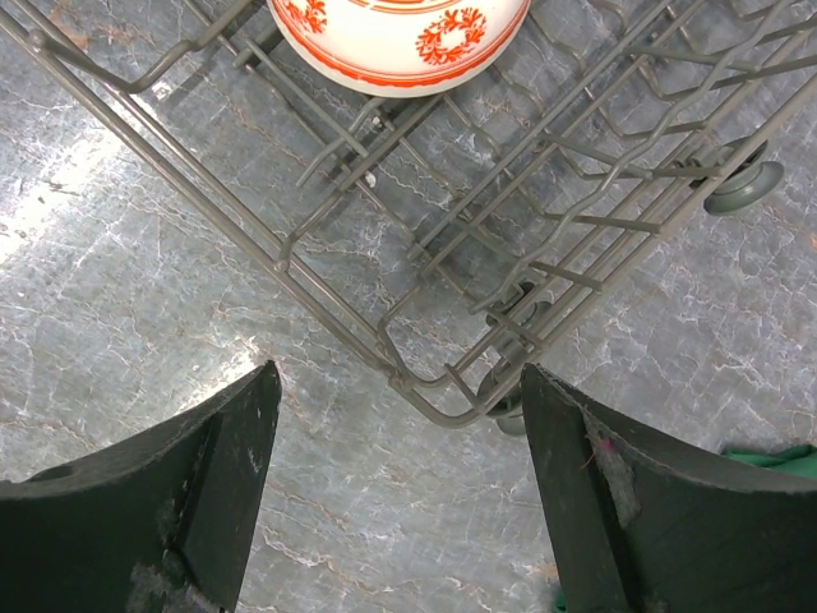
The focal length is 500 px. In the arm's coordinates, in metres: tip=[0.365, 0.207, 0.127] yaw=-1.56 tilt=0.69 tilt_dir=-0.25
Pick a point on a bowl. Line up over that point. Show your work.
Bowl: at (397, 38)
Spot straight below the gripper: (383, 352)
Gap right in the picture: about 0.010 m
Gap up in the picture: about 0.109 m
Picture right, in the arm's axes = (cos(yaw), sin(yaw)) = (cos(-1.56), sin(-1.56)) = (0.011, -1.000)
Picture up, in the arm's axes = (-sin(yaw), cos(yaw)) = (1.000, 0.011)
Move = gap right * picture right + gap up * picture up = 0.010 * (0.011, -1.000) + 0.109 * (1.000, 0.011) = (0.109, -0.009) m
Goal = tip + move = (0.365, 0.207) + (0.109, -0.009) = (0.474, 0.198) m
Length of the move = sqrt(0.109^2 + (-0.009)^2) = 0.109 m
Lined up before moving (within 0.02 m)? 0.109 >= 0.02, so no
